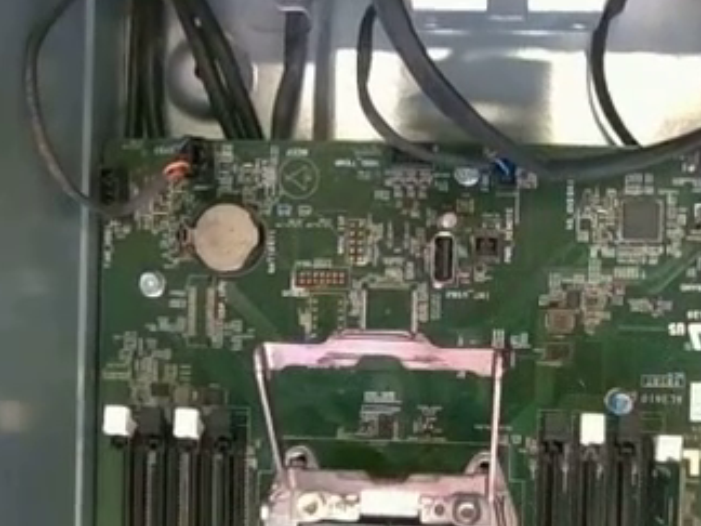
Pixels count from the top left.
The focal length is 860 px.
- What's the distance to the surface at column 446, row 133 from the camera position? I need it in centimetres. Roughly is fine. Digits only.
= 27
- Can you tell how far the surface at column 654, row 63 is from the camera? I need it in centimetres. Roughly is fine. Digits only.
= 27
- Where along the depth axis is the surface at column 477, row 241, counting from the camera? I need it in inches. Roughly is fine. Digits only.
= 10
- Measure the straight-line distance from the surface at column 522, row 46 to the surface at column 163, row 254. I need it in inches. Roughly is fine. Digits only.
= 5
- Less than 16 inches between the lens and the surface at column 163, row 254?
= yes
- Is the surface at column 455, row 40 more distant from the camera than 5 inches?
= yes
